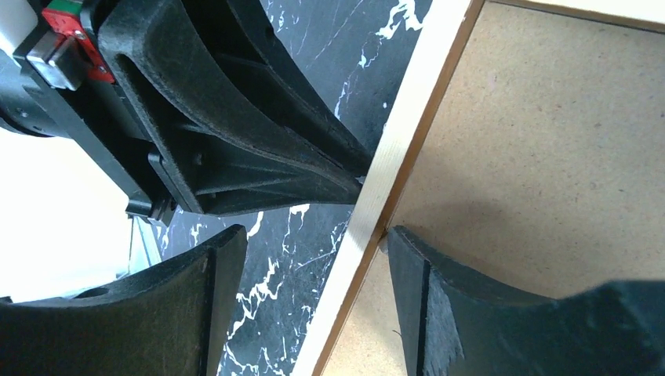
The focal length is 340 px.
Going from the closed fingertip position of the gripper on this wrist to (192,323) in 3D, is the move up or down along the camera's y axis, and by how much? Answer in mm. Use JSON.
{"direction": "down", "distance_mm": 18}

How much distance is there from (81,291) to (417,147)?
853mm

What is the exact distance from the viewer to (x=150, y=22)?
75 millimetres

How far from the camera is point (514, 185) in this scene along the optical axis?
0.114 m

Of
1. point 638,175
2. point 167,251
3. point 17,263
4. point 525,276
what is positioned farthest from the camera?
point 17,263

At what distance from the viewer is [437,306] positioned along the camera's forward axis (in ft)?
0.269

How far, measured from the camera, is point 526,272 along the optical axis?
0.371 feet

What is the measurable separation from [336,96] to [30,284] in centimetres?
79.8

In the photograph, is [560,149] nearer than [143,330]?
No

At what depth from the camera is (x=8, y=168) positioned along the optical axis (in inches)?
20.40

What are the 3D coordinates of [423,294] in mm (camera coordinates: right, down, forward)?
(25, 28, 94)

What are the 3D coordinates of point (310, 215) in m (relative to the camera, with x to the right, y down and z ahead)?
(-0.014, 0.015, 0.221)

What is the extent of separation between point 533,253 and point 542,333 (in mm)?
73

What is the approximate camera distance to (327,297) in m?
0.180

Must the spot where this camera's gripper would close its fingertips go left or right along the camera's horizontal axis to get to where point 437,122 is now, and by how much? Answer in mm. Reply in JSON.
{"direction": "right", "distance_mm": 49}

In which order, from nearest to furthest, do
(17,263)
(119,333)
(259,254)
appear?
(119,333)
(259,254)
(17,263)

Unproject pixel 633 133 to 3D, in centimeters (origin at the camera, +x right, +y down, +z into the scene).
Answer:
(8.1, -1.6, 9.0)

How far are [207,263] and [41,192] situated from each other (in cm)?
65.9

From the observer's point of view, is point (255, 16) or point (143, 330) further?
point (255, 16)

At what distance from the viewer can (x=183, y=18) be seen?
8.6 cm

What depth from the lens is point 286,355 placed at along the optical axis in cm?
25.9

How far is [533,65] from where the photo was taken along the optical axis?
0.347 ft

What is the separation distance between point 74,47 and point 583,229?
14.5 centimetres

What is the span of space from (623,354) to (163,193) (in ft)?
0.491

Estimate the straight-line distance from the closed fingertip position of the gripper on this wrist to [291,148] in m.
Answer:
0.041

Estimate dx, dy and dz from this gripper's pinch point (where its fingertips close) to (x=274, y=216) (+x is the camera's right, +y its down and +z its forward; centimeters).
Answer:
(-3.7, 0.1, 10.8)

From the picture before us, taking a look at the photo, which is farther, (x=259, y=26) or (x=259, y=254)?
(x=259, y=254)
